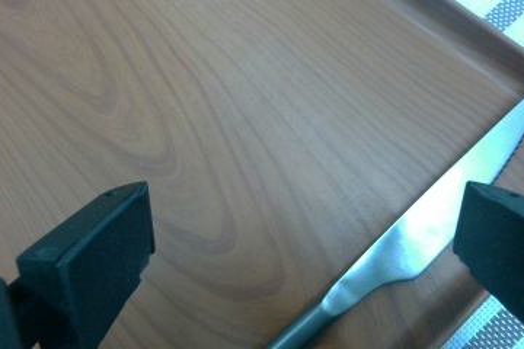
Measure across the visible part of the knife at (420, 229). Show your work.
Real size ≈ 2.0 cm
Opposite edges: (404, 212), (441, 250)
Size in the image = √((441 - 404)² + (250 - 212)²) = 53 px
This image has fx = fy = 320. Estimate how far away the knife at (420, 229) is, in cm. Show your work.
Distance from the camera = focal length · real size / size in the image = 320 · 2.0 / 53 = 12.1 cm
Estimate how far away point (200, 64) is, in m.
0.159
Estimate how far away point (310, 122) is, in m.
0.146
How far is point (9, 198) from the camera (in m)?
0.155
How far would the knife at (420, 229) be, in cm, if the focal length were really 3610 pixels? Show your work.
Distance from the camera = focal length · real size / size in the image = 3610 · 2.0 / 53 = 136.2 cm
